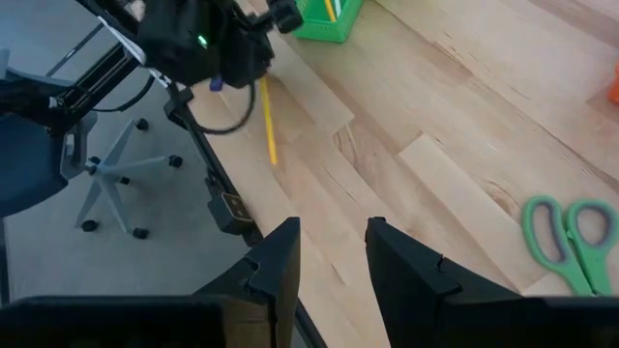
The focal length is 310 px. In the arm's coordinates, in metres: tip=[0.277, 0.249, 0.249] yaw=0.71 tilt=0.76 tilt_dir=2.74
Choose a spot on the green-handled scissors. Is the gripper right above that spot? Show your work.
Green-handled scissors: at (578, 266)
Going straight down, the gripper lands at: (409, 261)
Error right in the image ~ 0.149 m
Error up in the image ~ -0.007 m
Image right, in the arm's axes = (cos(yaw), sin(yaw)) = (cos(0.71), sin(0.71)) = (0.758, 0.652)
Image up, in the arm's axes = (-sin(yaw), cos(yaw)) = (-0.652, 0.758)
Move = error right * image right + error up * image up = 0.149 * (0.758, 0.652) + (-0.007) * (-0.652, 0.758) = (0.118, 0.092) m
Goal = tip + move = (0.277, 0.249) + (0.118, 0.092) = (0.395, 0.341) m
Length of the move = sqrt(0.118**2 + 0.092**2) = 0.150 m
Lined up (within 0.02 m)? 0.150 >= 0.02, so no
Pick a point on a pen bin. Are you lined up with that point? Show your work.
Pen bin: at (321, 29)
Going straight down, the gripper lands at: (409, 261)
Error right in the image ~ -0.087 m
Error up in the image ~ 0.315 m
Image right, in the arm's axes = (cos(yaw), sin(yaw)) = (cos(0.71), sin(0.71)) = (0.758, 0.652)
Image up, in the arm's axes = (-sin(yaw), cos(yaw)) = (-0.652, 0.758)
Move = error right * image right + error up * image up = -0.087 * (0.758, 0.652) + 0.315 * (-0.652, 0.758) = (-0.271, 0.182) m
Goal = tip + move = (0.277, 0.249) + (-0.271, 0.182) = (0.006, 0.431) m
Length of the move = sqrt((-0.271)**2 + 0.182**2) = 0.326 m
Lined up (within 0.02 m)? 0.326 >= 0.02, so no
